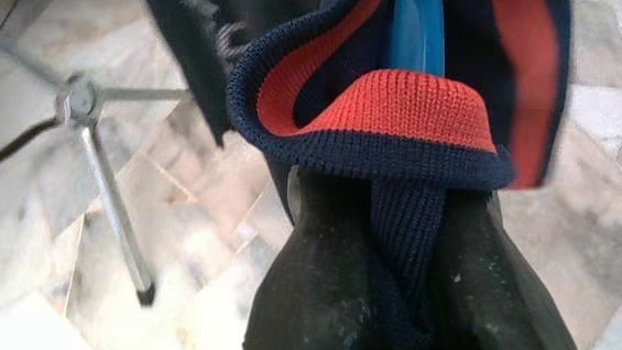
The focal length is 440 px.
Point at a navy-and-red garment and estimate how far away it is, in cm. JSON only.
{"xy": [306, 67], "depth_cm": 8.5}
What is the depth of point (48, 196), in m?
0.922
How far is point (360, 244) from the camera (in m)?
0.062
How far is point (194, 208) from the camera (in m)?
0.872
